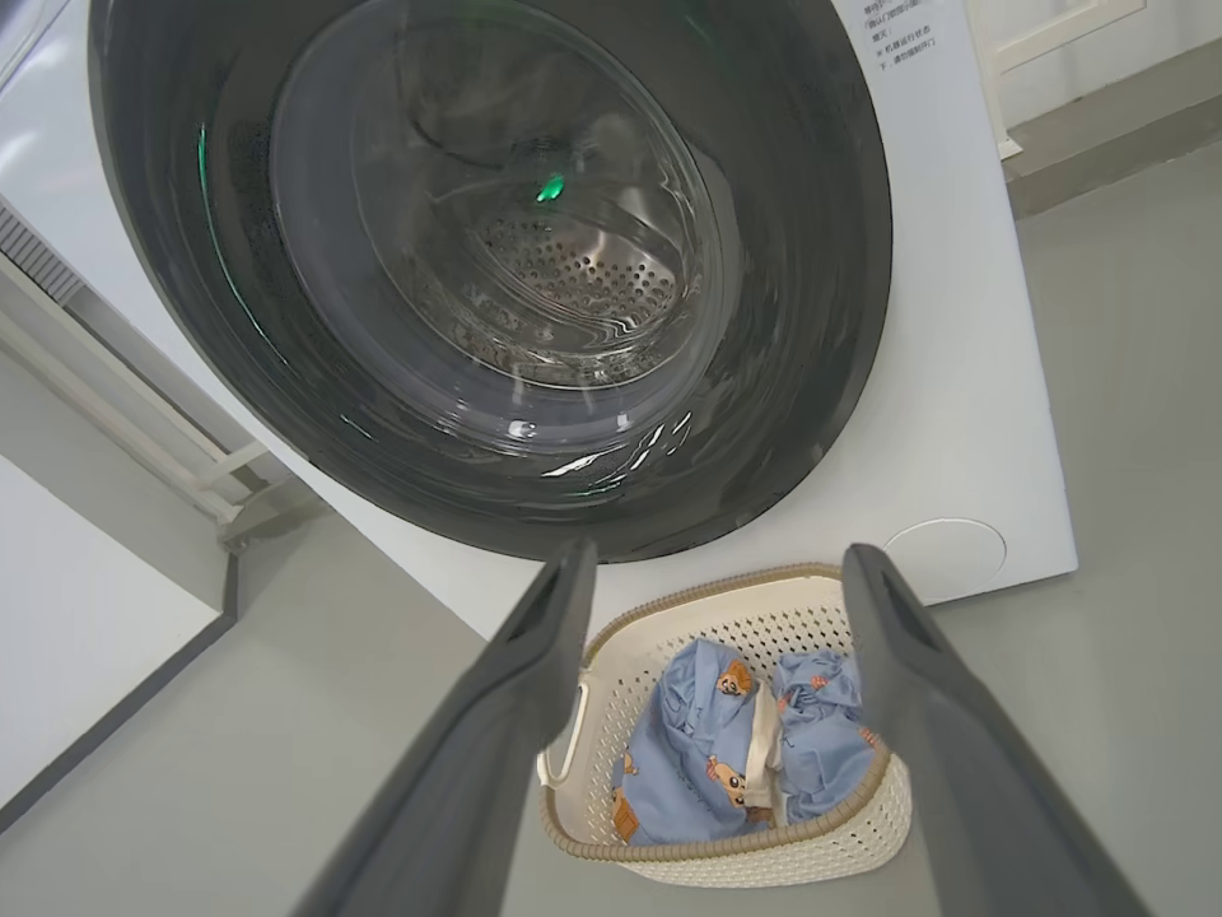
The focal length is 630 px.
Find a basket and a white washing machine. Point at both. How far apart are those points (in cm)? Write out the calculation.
Basket: at (770, 613), depth: about 55.3 cm
White washing machine: at (567, 252), depth: about 44.1 cm
Offset across the image: about 31.9 cm
Depth offset = 55.3 - 44.1 = 11.2 cm
Distance = sqrt(offset across the image^2 + depth offset^2) = sqrt(31.9^2 + 11.2^2) = 33.8 cm
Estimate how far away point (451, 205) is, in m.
0.420
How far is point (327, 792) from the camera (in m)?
0.794
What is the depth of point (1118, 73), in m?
1.075
